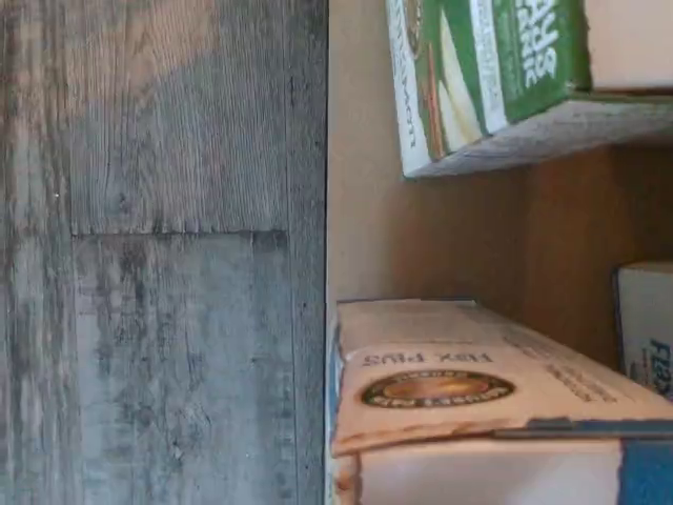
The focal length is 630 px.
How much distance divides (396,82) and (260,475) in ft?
0.835

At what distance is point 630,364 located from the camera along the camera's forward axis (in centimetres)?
30.4

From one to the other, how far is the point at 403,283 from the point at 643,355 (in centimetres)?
11.4

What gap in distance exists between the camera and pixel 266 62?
386 millimetres

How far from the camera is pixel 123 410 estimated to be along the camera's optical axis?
1.299 ft

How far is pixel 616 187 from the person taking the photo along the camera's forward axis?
12.46 inches

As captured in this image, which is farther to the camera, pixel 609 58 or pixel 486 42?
pixel 486 42

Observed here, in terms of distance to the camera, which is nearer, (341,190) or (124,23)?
(341,190)

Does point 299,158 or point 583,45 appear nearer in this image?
point 583,45

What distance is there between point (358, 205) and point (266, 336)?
0.404 ft

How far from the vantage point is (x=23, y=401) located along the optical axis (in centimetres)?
39.5

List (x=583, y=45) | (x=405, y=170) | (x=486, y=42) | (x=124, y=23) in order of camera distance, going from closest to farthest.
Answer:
(x=583, y=45) < (x=486, y=42) < (x=405, y=170) < (x=124, y=23)

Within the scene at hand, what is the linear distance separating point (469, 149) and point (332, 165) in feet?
0.434

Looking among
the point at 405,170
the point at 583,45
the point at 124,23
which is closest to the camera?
the point at 583,45

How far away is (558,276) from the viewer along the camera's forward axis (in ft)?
1.042

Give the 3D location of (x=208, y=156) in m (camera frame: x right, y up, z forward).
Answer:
(-0.084, 0.066, 0.388)

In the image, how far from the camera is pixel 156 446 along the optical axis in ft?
1.305

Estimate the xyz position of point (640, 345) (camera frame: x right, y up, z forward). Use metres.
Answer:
(0.135, -0.037, 0.292)

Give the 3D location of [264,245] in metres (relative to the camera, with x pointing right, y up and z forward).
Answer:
(-0.050, 0.011, 0.392)

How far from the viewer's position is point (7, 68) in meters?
0.384

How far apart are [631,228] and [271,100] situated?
0.709ft

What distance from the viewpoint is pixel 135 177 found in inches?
15.26

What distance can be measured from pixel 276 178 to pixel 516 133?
25.3cm
